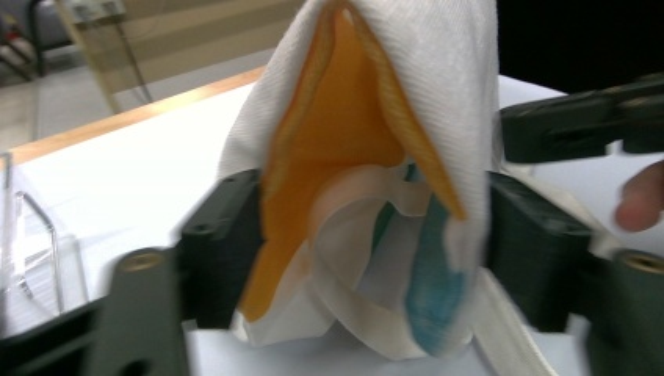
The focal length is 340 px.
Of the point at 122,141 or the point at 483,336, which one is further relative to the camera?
the point at 122,141

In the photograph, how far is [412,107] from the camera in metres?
0.083

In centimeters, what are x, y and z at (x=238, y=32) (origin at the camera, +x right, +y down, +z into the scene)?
(-41.9, -70.3, 152.5)

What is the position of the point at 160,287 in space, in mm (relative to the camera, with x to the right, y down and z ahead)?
(-32, 18, 63)

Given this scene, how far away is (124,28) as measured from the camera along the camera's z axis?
1.263m

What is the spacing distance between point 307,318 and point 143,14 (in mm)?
1493

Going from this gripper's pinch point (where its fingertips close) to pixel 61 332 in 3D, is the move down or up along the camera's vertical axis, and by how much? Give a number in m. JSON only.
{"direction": "down", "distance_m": 0.025}

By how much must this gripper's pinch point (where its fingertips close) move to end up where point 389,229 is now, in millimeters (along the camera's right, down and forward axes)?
(29, 26, 122)

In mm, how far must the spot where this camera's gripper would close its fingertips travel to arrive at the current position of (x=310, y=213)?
50

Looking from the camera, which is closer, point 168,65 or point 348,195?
point 348,195

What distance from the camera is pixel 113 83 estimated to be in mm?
1341

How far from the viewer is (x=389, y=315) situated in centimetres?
17.9

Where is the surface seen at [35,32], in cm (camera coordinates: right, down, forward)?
(-218.4, -115.0, 248.8)

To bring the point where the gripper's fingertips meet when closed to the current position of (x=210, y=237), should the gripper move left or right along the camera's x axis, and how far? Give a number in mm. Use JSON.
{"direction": "left", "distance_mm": 36}

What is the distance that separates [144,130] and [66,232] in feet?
0.483

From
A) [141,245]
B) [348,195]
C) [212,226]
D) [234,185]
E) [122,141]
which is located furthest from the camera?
[122,141]

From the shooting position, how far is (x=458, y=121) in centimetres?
8.3

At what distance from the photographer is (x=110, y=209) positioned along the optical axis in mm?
281

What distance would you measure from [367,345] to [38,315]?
0.204 m

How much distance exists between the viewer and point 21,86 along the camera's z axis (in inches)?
95.41

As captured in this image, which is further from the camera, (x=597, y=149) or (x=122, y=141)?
(x=122, y=141)

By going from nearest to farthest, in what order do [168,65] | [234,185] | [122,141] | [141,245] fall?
[234,185], [141,245], [122,141], [168,65]

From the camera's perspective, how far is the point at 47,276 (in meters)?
0.234

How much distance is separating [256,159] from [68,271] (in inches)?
8.38

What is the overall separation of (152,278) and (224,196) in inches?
1.15

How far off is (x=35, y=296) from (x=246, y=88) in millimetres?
297

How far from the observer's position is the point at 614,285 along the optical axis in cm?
6.1
